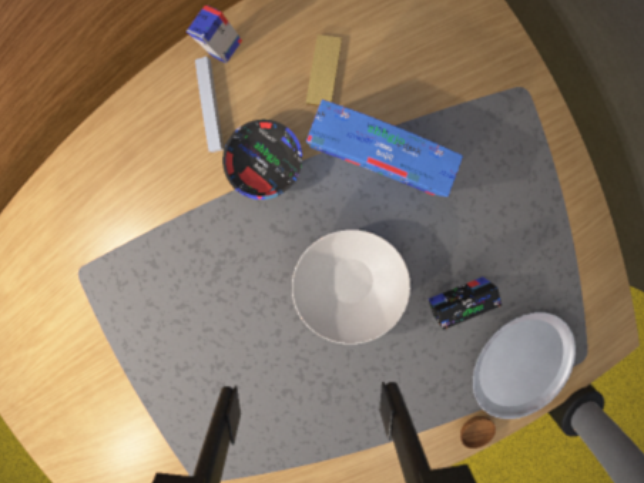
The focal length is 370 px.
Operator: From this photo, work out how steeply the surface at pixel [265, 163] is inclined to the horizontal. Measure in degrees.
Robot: 0
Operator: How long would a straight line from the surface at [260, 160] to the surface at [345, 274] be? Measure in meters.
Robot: 0.172
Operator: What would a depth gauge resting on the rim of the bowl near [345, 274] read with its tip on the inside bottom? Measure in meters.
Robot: 0.037
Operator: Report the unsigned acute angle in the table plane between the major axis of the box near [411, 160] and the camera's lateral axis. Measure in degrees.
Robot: 20
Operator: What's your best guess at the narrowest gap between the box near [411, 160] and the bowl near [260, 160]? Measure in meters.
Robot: 0.010
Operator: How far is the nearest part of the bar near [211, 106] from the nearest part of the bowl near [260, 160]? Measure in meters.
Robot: 0.012
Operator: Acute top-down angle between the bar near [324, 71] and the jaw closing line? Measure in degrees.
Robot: 80
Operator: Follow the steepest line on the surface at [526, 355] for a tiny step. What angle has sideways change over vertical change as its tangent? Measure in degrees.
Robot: 90
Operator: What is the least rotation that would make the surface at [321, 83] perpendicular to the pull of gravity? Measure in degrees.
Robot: 0
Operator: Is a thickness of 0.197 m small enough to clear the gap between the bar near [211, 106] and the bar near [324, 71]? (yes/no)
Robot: No.
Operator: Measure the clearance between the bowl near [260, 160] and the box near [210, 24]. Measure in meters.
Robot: 0.092
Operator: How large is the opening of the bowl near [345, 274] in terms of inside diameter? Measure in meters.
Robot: 0.133
